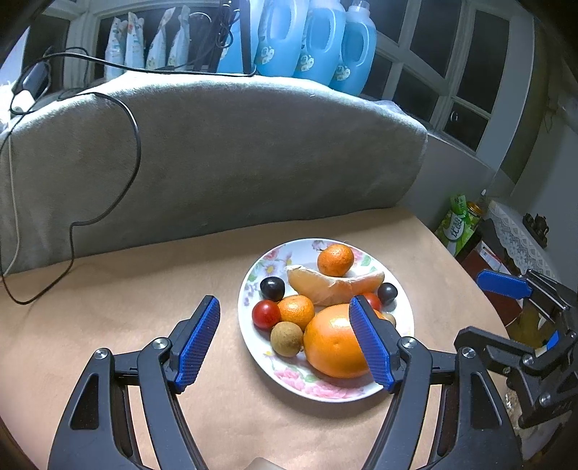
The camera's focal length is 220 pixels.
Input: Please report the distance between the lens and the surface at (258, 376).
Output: Around 6.6 in
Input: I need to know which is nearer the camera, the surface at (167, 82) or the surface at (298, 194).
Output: The surface at (167, 82)
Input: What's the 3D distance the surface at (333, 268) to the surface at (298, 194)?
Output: Around 4.9 in
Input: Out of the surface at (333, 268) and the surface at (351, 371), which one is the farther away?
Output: The surface at (333, 268)
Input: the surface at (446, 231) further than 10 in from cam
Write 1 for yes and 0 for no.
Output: 1
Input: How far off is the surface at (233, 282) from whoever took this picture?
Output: Around 9.3 in
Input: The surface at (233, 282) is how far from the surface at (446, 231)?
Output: Around 27.1 in
